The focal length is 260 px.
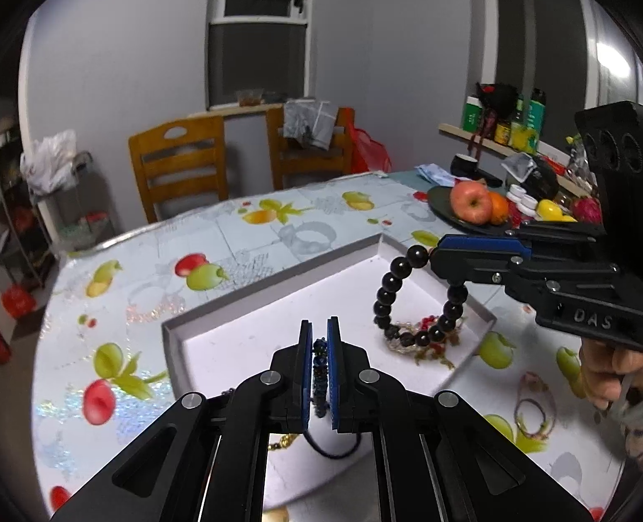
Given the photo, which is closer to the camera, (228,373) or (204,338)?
(228,373)

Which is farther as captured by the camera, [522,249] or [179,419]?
[522,249]

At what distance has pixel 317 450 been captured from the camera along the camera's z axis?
158mm

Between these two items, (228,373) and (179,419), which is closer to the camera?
(179,419)

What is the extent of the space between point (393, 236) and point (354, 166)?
0.910 meters

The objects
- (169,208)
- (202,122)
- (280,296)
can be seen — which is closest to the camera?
(280,296)

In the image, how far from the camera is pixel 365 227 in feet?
1.398

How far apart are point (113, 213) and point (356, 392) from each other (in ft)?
4.396

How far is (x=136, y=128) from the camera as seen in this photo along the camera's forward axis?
771 mm

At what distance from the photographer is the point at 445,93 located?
82.9cm

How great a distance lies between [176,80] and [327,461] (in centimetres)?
126.0

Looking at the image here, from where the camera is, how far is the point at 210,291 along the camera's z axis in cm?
29.5

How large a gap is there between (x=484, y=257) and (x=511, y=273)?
2.0cm

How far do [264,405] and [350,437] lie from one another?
14.6cm

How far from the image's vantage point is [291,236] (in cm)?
39.4

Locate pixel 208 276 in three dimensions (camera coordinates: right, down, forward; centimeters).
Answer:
(-15.0, 2.1, 31.5)

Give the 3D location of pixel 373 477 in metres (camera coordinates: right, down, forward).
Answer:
(0.041, 0.168, 0.141)

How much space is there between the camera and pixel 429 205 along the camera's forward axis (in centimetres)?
51.6

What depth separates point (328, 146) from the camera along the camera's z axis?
1.124 metres

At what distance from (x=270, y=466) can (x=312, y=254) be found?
0.274 metres

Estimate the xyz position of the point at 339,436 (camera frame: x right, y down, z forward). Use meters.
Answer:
(0.015, 0.141, 0.170)

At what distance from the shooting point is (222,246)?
14.52 inches

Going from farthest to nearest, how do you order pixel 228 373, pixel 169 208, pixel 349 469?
pixel 169 208
pixel 228 373
pixel 349 469
